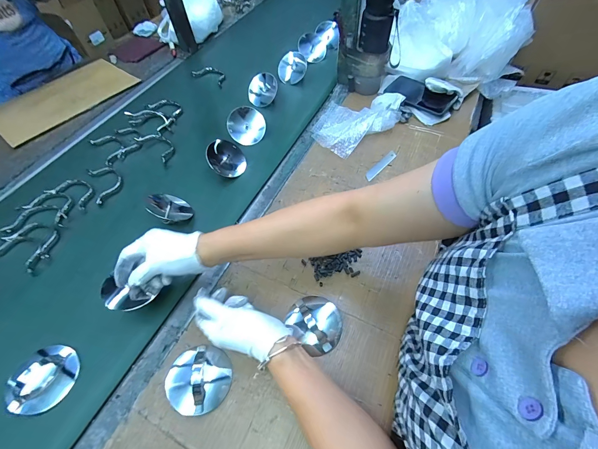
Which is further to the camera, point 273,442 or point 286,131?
point 286,131

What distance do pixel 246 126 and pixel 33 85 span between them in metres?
0.755

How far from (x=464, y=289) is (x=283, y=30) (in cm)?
112.0

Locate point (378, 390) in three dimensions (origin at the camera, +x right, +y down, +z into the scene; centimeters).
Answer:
(10.8, 22.4, 38.8)

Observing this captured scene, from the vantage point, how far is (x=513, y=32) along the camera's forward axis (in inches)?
26.55

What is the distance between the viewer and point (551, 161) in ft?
0.623

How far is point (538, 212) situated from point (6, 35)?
126.3 centimetres

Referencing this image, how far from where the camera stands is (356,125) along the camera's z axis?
64.5cm

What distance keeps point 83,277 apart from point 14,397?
0.178 metres

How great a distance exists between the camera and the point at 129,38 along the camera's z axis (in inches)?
40.37

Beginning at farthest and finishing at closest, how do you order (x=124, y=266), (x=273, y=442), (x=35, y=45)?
(x=35, y=45)
(x=124, y=266)
(x=273, y=442)

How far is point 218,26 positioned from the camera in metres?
1.028

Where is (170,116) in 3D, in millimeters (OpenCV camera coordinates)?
(-329, -277, 734)

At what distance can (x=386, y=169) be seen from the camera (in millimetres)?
615

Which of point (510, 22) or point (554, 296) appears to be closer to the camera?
point (554, 296)

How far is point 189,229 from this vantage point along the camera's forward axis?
1.810 ft

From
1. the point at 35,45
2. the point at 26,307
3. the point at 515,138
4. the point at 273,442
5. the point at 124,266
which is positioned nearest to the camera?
the point at 515,138

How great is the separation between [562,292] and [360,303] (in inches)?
12.28

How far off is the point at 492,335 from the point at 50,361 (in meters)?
0.551

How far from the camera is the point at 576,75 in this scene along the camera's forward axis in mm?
866

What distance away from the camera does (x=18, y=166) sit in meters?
0.670

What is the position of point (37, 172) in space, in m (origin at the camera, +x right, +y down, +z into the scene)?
(-0.588, -0.116, 0.645)

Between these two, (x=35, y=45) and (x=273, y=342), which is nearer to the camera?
(x=273, y=342)
